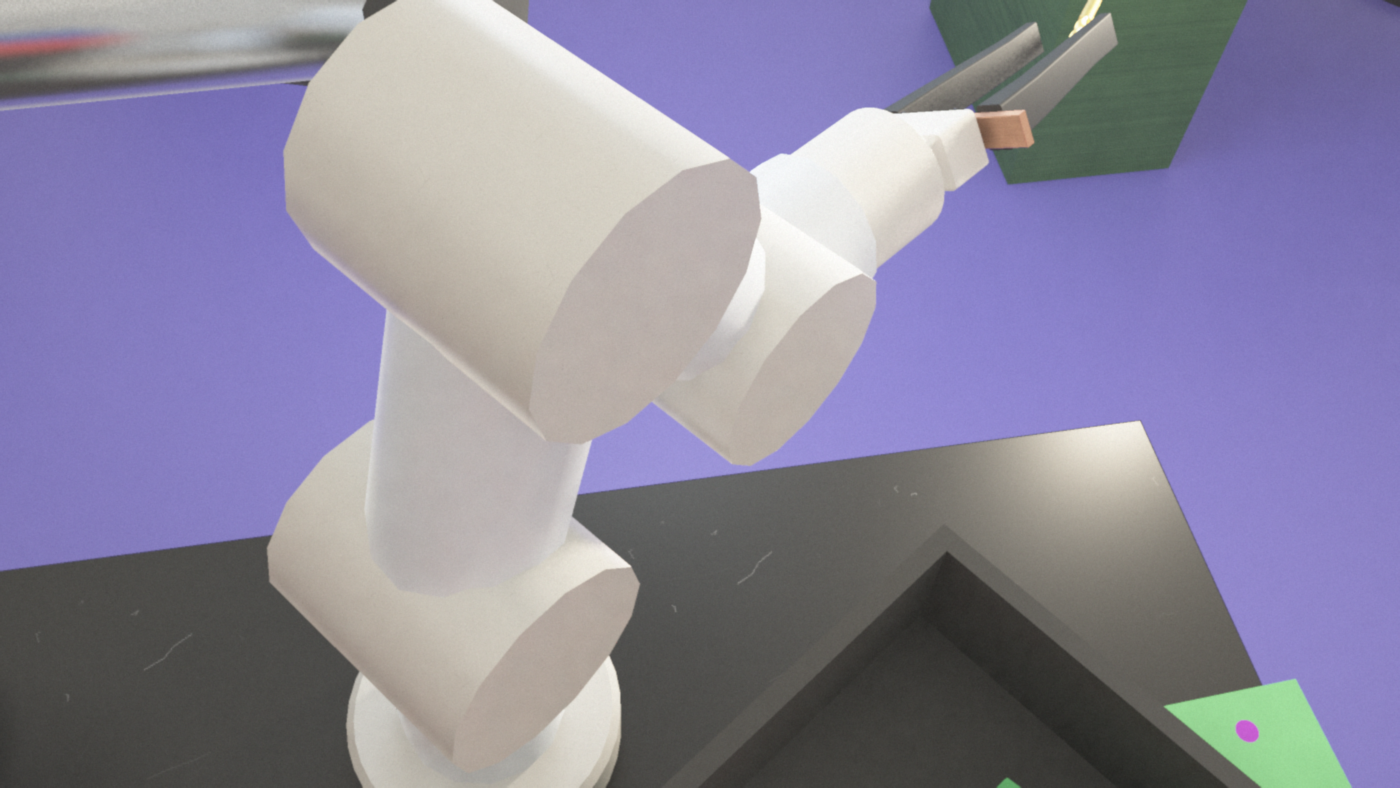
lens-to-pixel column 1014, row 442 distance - 77.0 cm.
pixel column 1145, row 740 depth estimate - 60.2 cm.
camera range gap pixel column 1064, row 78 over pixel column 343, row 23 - 14.7 cm.
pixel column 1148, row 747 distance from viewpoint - 60.4 cm.
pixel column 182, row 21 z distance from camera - 47.3 cm.
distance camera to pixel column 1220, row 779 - 57.6 cm.
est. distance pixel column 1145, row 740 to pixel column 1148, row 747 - 0.4 cm.
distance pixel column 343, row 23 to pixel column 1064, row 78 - 35.9 cm.
